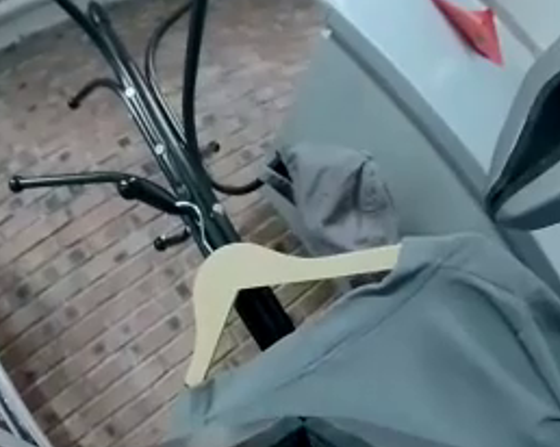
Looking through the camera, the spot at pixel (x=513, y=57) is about 52.9 centimeters away.
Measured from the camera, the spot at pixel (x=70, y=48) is 101.9 centimeters away.
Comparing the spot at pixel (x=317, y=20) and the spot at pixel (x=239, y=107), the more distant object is the spot at pixel (x=317, y=20).
